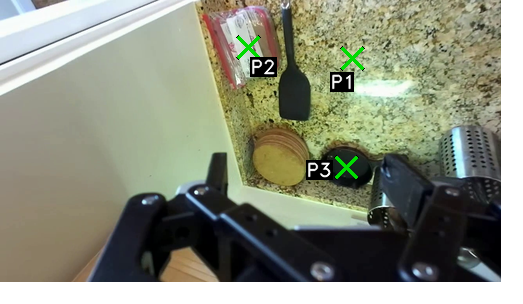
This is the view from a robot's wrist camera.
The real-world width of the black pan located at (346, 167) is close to 16.2 cm.
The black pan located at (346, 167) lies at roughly 91.4 cm from the camera.
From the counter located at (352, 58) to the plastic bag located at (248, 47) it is 25.7 cm.
